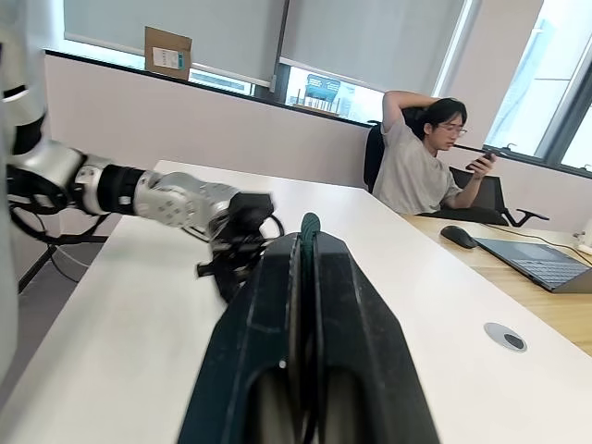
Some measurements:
Who's farther from the camera here, the tabletop at (140, 351) or the T-shirt at (309, 222)?
=> the tabletop
which is nearer, the spot at (123, 378) or the grommet at (505, 337)
=> the spot at (123, 378)
Tell me which of the spot at (459, 254) and the spot at (100, 363) is more distant from the lens.
=> the spot at (459, 254)
Can you measure the T-shirt at (309, 222) to the tabletop at (140, 351)?
=> about 28.2 centimeters
Next, the distance between the grommet at (505, 337) and the spot at (40, 159).
=> about 66.1 centimeters
Can you tell me which is farther away, the spot at (532, 357) or the spot at (553, 288)?
=> the spot at (553, 288)
